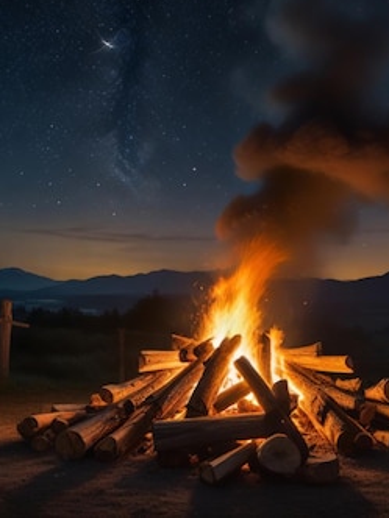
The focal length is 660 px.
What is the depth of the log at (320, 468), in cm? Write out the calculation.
Edge pixels: (299, 473), (340, 472)
Actual size ≈ 37.3 cm
Size in pixels = √((340 − 299)² + (473 − 472)²) = 41 px
Depth = focal length × actual size ÷ size in pixels = 660 × 37.3 ÷ 41 = 600.4 cm
